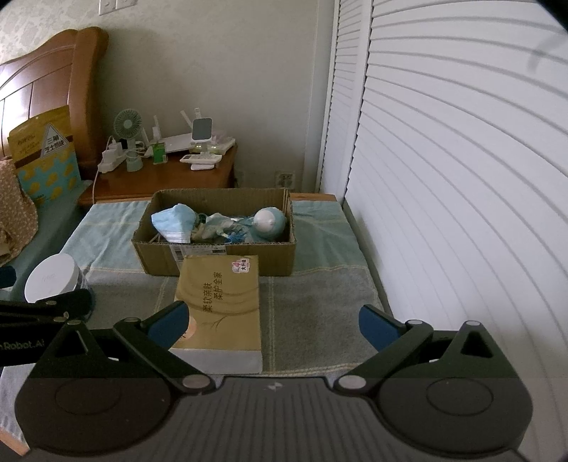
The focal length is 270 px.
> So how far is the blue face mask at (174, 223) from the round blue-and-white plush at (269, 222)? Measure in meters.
0.129 meters
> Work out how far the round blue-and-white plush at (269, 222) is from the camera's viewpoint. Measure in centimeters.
36.6 centimeters
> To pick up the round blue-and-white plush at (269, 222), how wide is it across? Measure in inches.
1.8 inches
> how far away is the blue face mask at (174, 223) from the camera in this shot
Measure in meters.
0.320 meters
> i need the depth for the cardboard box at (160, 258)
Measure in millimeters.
339 millimeters
